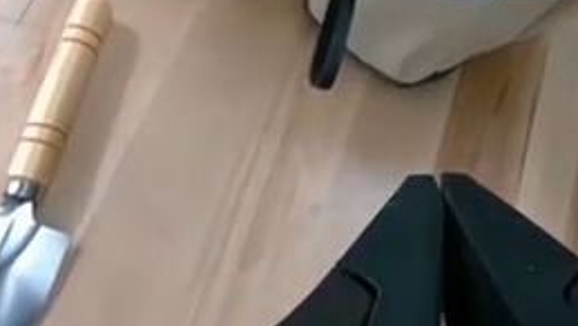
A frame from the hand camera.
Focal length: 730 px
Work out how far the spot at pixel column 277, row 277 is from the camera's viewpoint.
I'd estimate 317mm.
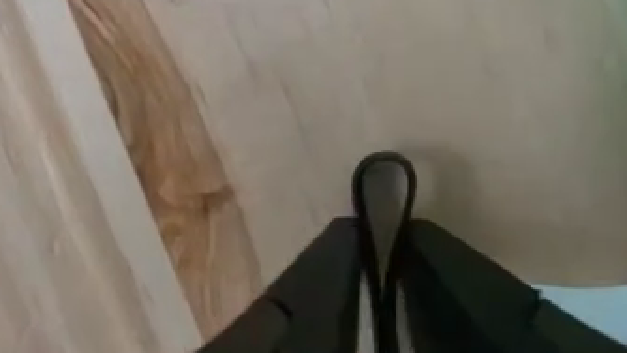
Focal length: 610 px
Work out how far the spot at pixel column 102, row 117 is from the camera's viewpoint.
I'd estimate 93mm.
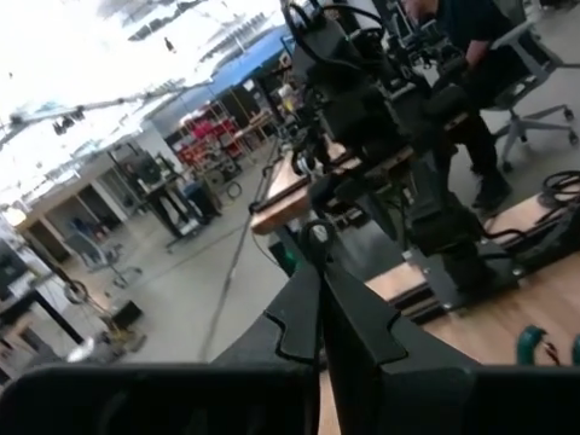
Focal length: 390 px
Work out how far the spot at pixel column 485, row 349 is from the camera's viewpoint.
I'd estimate 518mm.
